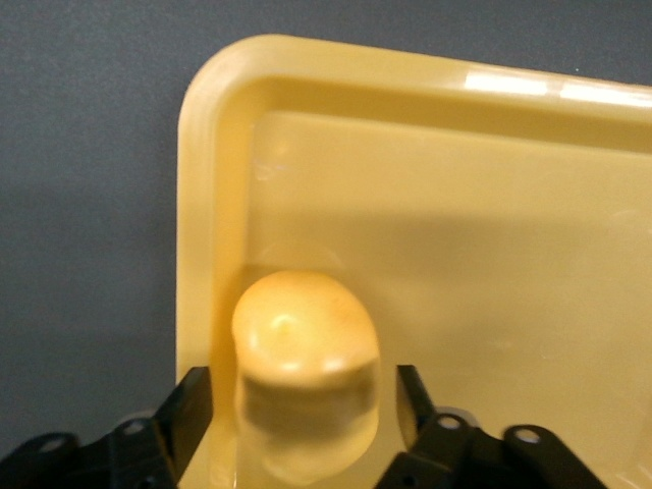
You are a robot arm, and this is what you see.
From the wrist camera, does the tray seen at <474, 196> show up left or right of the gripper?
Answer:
Right.
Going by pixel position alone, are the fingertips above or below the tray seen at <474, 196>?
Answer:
Below.
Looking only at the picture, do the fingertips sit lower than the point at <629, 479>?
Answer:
No.
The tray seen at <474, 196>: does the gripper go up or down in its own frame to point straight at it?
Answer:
Up.
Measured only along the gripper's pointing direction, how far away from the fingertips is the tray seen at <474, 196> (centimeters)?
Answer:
Roughly 3.5 centimeters.
